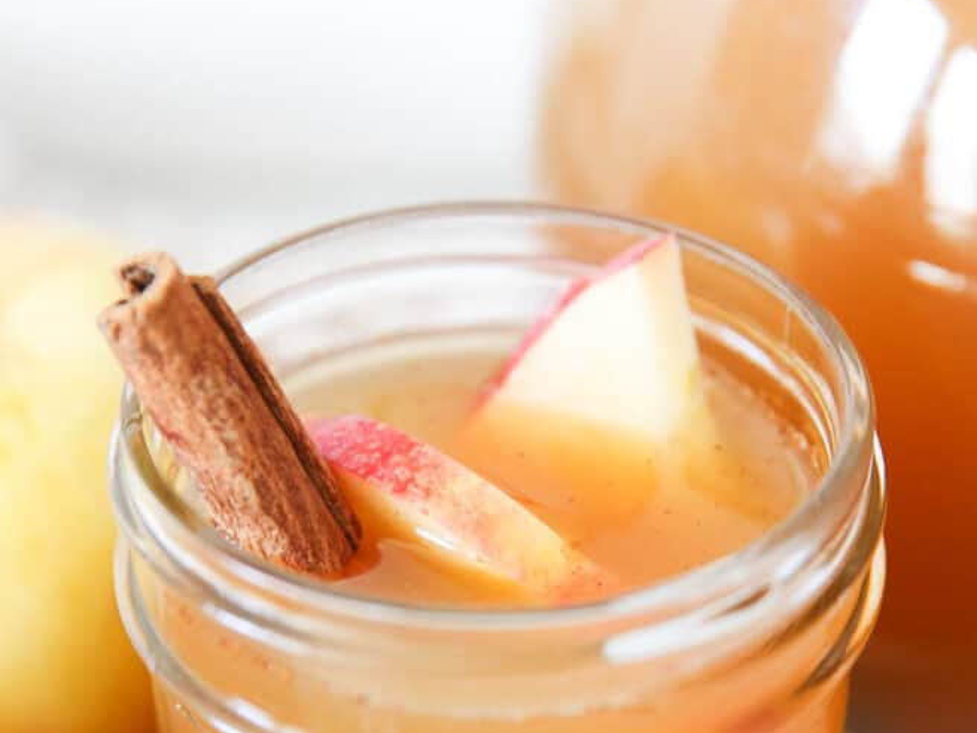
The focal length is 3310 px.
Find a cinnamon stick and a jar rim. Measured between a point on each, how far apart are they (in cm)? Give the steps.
Cinnamon stick: at (230, 419), depth ≈ 30.1 cm
Jar rim: at (659, 602), depth ≈ 28.9 cm
Difference in the image plane ≈ 4.2 cm
Depth difference = 30.1 - 28.9 = 1.2 cm
Total distance = √(difference in the image plane² + depth difference²) = √(4.2² + 1.2²) = 4.4 cm
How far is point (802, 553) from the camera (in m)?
0.299
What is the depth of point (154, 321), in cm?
29.2
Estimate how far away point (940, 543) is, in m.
0.351
